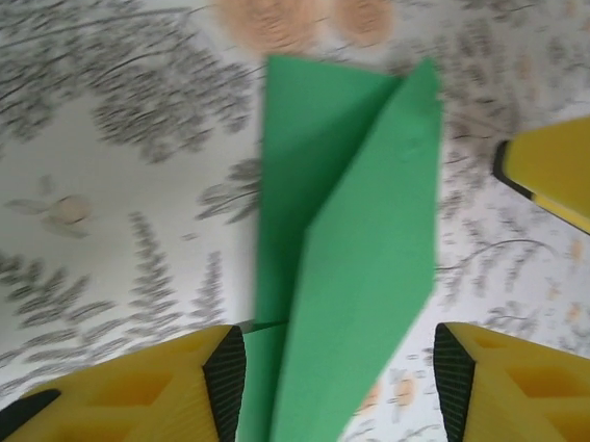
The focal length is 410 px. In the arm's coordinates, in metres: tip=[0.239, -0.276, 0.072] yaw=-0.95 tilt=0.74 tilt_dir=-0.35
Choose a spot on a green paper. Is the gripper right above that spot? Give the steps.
Green paper: at (363, 288)
Going straight down, the gripper lands at: (237, 286)
Offset right in the picture ≈ 0.050 m
Offset up in the picture ≈ -0.007 m
Picture right, in the arm's axes = (cos(yaw), sin(yaw)) = (cos(-0.95), sin(-0.95)) = (0.582, -0.813)
Picture up, in the arm's axes = (-sin(yaw), cos(yaw)) = (0.813, 0.582)
Move = offset right × picture right + offset up × picture up = 0.050 × (0.582, -0.813) + (-0.007) × (0.813, 0.582) = (0.023, -0.045) m
New position = tip + move = (0.239, -0.276) + (0.023, -0.045) = (0.262, -0.321) m
Length of the move = √(0.023² + (-0.045)²) = 0.051 m
Lined up (within 0.02 m)? 0.051 ≥ 0.02, so no
